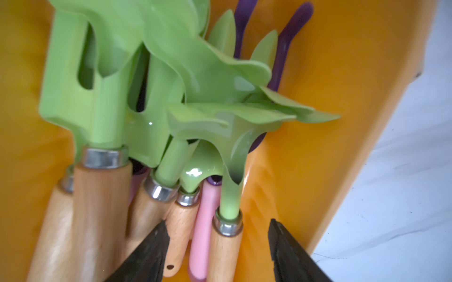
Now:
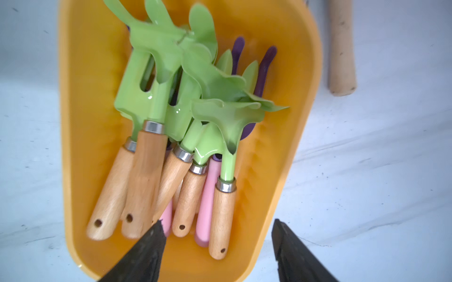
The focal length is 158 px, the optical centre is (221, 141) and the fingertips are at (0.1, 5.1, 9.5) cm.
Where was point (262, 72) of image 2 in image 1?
[281, 50]
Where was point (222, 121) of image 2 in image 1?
[219, 136]
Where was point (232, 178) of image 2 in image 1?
[237, 214]
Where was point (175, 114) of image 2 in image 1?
[144, 125]
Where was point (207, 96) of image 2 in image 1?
[195, 96]
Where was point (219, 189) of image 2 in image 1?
[218, 231]
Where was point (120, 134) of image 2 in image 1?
[63, 153]
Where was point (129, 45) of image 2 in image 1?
[48, 3]
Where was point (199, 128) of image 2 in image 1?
[184, 149]
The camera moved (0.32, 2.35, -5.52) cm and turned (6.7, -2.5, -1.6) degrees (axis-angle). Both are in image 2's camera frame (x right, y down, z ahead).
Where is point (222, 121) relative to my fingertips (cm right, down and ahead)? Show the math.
Same point in image 1: (219, 136)
Lens distortion: small
Without the rotation = (219, 136) rotated by (-6.7, 2.5, 1.6) degrees = (226, 155)
Parallax in y = 155 - 121 = 34 px
Pixels from centre = 155 - 141 = 14 px
Depth = (focal length * move down - pixels from centre * move ahead) / parallax = (158 * 2.35 - 14 * (-5.52)) / 34 = (371.3 - (-77.28)) / 34 = 448.58 / 34 = 13.2 cm
Right of the camera = (x - centre x) * depth / focal length = (222 - 221) * 13.2 / 158 = 0.1 cm
Down from the camera = (y - centre y) * depth / focal length = (121 - 141) * 13.2 / 158 = -1.7 cm
From the fingertips = (right, down, depth) - fingertips = (0.1, -1.7, 13.2) - (0.1, 5.1, 9.5) = (0.0, -6.8, 3.7) cm
If I closed now, would that point be between the fingertips? no
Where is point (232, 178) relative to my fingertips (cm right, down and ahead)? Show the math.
Same point in image 1: (237, 214)
Lens distortion: small
Without the rotation = (237, 214) rotated by (-6.7, 2.5, 1.6) degrees = (243, 239)
Parallax in y = 239 - 178 = 61 px
Pixels from centre = 239 - 141 = 98 px
Depth = (focal length * move down - pixels from centre * move ahead) / parallax = (158 * 2.35 - 98 * (-5.52)) / 61 = (371.3 - (-540.96)) / 61 = 912.26 / 61 = 15.0 cm
Right of the camera ~ 1.1 cm
Down from the camera ~ 3.3 cm
From the fingertips = (right, down, depth) - fingertips = (1.1, 3.3, 15.0) - (0.1, 5.1, 9.5) = (1.0, -1.8, 5.5) cm
If I closed now, would that point be between the fingertips? no
